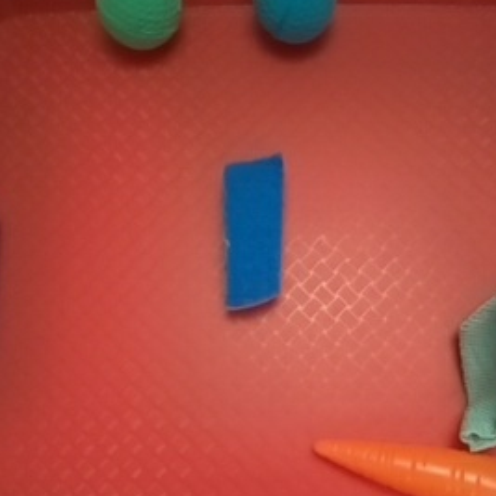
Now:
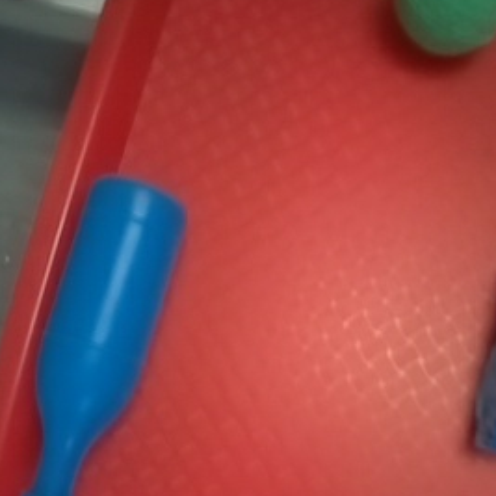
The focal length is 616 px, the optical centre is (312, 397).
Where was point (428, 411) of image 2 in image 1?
[194, 296]
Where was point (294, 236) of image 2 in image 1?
[72, 204]
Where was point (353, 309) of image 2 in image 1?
[124, 240]
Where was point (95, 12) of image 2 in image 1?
out of view
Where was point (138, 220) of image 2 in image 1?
out of view
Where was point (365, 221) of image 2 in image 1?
[118, 179]
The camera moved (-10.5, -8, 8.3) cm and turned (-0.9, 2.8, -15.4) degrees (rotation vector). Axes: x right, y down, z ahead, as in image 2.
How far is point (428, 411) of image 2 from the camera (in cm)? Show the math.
In image 1: (194, 296)
Lens distortion: small
Without the rotation = (194, 296) rotated by (0.9, -2.8, 15.4) degrees = (195, 253)
Disparity in x = 195 − 428 = -233 px
Pixels from centre = 195 − 312 = -117 px
Depth = (focal length × move right − pixels from centre × move ahead) / disparity = (616 × (-10.5) − (-117) × 8.3) / (-233) = (-6468 − (-971.1)) / (-233) = -5496.9 / (-233) = 23.6 cm
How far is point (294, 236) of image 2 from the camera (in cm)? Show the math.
In image 1: (72, 204)
Lens distortion: small
Without the rotation = (72, 204) rotated by (0.9, -2.8, 15.4) degrees = (99, 127)
Disparity in x = 99 − 294 = -195 px
Pixels from centre = 99 − 312 = -213 px
Depth = (focal length × move right − pixels from centre × move ahead) / disparity = (616 × (-10.5) − (-213) × 8.3) / (-195) = (-6468 − (-1767.9)) / (-195) = -4700.1 / (-195) = 24.1 cm
